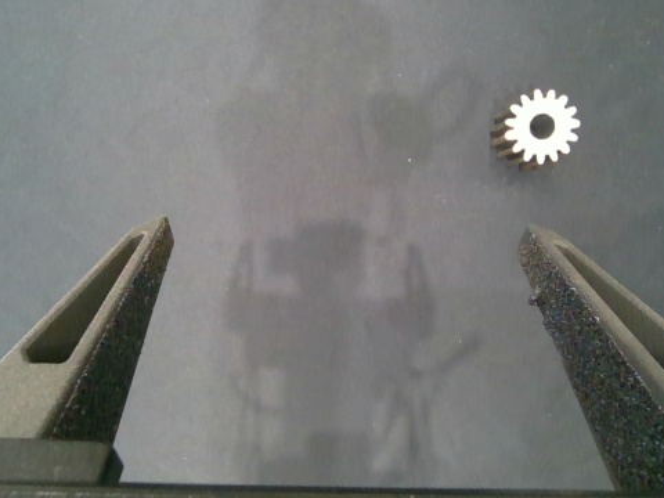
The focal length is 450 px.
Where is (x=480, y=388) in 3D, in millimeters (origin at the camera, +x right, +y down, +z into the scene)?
(97, 91, 299)

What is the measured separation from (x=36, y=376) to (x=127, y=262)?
0.117 feet

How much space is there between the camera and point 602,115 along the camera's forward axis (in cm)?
28.6

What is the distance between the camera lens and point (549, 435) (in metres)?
0.302

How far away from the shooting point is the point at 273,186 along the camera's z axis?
0.941 ft

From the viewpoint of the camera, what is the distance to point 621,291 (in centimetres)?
9.9

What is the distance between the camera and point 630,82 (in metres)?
0.285

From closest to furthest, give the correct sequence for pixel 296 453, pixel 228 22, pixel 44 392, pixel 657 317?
pixel 44 392 → pixel 657 317 → pixel 228 22 → pixel 296 453

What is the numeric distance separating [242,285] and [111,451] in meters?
0.233

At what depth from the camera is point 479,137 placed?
287 mm

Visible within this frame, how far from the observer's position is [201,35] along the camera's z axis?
10.95 inches

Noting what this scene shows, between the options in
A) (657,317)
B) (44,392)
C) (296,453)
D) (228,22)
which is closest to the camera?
(44,392)

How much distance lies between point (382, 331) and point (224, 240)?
0.119 metres

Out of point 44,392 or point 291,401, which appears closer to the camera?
point 44,392

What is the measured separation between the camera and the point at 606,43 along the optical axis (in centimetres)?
28.3

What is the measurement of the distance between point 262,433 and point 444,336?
13.8 centimetres

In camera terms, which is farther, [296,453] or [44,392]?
[296,453]

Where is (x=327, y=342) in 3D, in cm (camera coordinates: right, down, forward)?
(-0.4, 6.1, 29.5)

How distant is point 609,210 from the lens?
0.291 meters

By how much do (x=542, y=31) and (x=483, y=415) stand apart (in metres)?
0.247

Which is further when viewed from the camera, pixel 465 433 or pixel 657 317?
pixel 465 433

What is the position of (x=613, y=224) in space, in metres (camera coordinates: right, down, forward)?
(0.178, -0.015, 0.292)

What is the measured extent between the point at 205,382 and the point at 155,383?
3.4 cm
